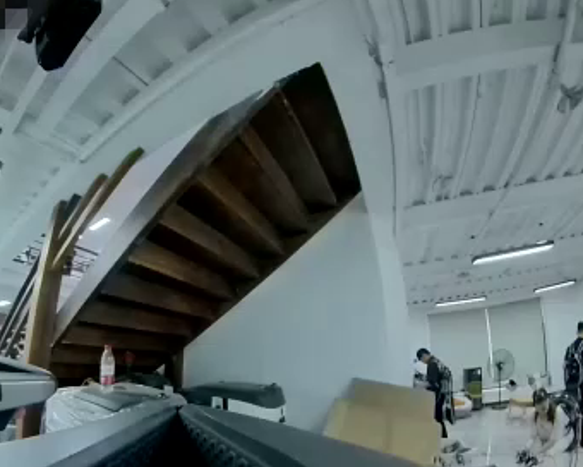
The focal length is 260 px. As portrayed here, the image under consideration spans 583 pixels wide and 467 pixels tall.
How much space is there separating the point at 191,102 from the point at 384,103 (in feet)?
2.982

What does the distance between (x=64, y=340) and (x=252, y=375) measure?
1.452 metres

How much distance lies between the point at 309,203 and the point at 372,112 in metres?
0.860

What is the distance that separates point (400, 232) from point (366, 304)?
1.164 meters

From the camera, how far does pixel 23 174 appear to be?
4.048ft

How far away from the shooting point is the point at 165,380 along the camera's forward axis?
173.6cm

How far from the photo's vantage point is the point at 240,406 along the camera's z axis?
1343 millimetres

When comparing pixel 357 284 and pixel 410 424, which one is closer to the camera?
pixel 410 424

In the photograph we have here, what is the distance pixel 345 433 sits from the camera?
1.101 m

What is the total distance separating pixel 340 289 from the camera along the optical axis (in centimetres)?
200.5

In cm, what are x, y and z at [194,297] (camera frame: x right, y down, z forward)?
(-72.8, 49.6, 185.9)

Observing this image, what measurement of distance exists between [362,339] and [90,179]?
2136 mm

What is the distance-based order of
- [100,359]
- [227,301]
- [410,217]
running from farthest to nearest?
[410,217] → [227,301] → [100,359]

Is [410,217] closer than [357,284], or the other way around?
[357,284]

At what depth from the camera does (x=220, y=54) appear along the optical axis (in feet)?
2.957

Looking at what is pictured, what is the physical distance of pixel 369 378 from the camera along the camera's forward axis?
5.692 ft

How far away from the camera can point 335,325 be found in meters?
1.920

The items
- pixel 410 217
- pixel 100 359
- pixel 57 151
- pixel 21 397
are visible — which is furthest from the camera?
pixel 410 217

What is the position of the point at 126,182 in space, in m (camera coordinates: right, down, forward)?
(-1.000, -0.358, 1.396)

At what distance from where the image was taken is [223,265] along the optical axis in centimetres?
178.9

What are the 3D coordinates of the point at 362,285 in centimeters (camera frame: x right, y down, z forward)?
(53.4, 37.1, 198.6)

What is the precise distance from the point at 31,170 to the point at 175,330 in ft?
5.674

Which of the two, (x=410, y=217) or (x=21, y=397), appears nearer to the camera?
(x=21, y=397)
